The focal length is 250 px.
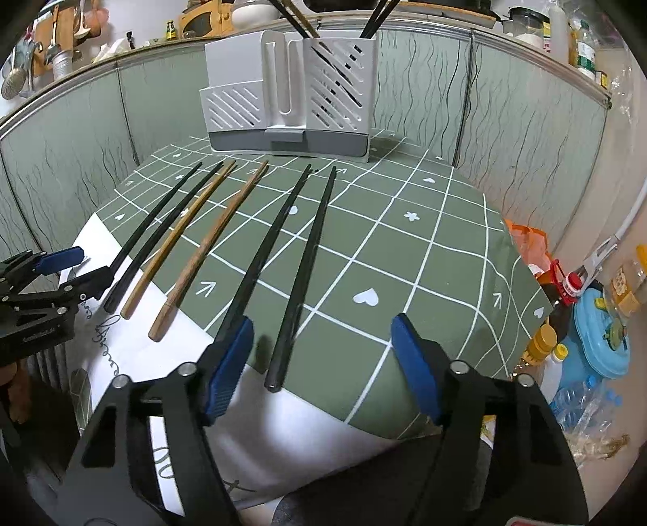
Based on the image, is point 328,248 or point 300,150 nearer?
point 328,248

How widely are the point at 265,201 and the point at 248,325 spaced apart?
151 millimetres

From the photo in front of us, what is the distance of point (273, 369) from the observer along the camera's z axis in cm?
11.7

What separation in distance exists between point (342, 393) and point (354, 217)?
0.145m

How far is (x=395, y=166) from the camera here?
301 millimetres

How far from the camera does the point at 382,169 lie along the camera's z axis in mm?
290

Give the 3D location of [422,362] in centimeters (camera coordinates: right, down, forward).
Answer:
(3.7, 3.8, 8.0)

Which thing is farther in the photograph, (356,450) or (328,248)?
(328,248)

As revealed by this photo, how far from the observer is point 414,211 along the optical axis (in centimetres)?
22.1

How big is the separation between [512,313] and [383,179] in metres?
0.199

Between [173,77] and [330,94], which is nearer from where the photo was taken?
[330,94]

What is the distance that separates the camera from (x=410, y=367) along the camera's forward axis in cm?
9.0

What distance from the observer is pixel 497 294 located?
0.158 meters

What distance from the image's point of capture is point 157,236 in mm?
197

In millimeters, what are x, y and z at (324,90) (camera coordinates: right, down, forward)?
(4, -197, 245)

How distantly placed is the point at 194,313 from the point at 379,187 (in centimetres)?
21.2

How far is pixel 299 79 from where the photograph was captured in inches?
9.47
